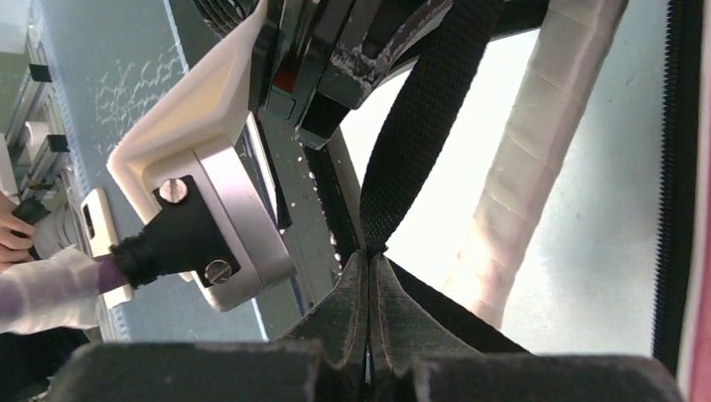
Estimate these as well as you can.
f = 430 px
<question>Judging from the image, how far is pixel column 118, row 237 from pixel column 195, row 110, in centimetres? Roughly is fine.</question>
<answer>I'd say 60 cm.</answer>
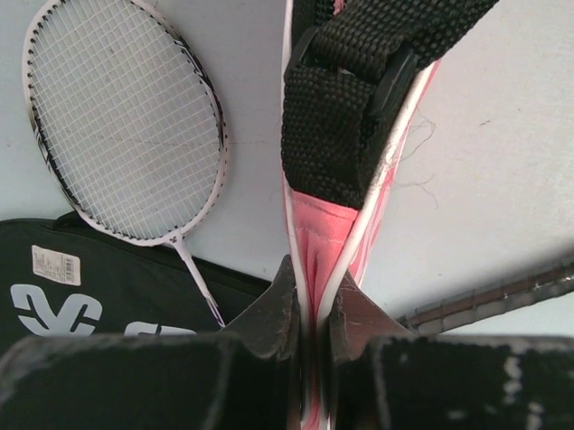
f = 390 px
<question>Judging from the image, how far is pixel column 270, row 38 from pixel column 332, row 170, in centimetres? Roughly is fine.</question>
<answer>I'd say 27 cm.</answer>
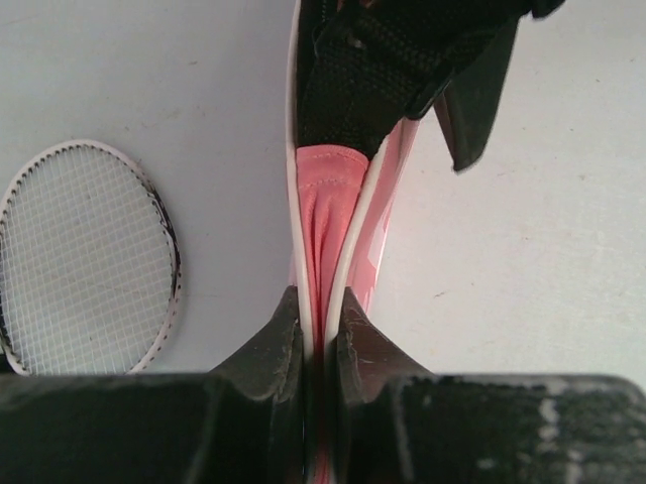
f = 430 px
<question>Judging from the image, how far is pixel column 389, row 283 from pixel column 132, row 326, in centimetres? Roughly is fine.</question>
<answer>I'd say 23 cm.</answer>
